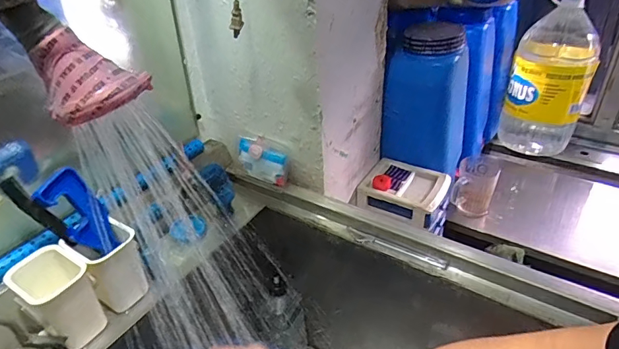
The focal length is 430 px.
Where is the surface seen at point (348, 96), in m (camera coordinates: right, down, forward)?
(0.068, -0.138, 0.769)

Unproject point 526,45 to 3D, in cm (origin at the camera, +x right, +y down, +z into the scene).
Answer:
(59.3, -35.1, 118.8)

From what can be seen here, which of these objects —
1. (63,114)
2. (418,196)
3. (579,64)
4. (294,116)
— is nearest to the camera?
(63,114)

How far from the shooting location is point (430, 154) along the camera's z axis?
100.2cm

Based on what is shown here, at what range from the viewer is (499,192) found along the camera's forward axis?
47.52 inches

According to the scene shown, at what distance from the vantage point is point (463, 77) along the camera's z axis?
2.968 ft

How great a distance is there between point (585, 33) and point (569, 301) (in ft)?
3.032

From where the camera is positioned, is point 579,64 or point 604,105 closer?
point 579,64

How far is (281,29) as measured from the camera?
25.29 inches

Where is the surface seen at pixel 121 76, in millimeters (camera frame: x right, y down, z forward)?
(-126, -66, 289)

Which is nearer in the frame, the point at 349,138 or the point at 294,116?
the point at 294,116

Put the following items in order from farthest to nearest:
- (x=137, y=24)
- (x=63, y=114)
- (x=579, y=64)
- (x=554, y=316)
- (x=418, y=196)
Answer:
(x=579, y=64), (x=418, y=196), (x=137, y=24), (x=554, y=316), (x=63, y=114)

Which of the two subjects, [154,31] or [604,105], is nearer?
[154,31]

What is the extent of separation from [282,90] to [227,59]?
0.403ft

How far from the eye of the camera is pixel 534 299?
1.914 feet

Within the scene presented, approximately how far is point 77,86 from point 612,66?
1.323 metres

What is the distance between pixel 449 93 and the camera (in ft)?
3.015

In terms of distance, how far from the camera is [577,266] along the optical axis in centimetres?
90.8

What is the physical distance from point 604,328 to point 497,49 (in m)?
0.916

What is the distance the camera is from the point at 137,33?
802 millimetres

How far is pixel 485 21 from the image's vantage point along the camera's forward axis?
983 millimetres

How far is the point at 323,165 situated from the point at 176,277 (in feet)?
0.988

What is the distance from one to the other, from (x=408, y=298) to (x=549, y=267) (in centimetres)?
31.1
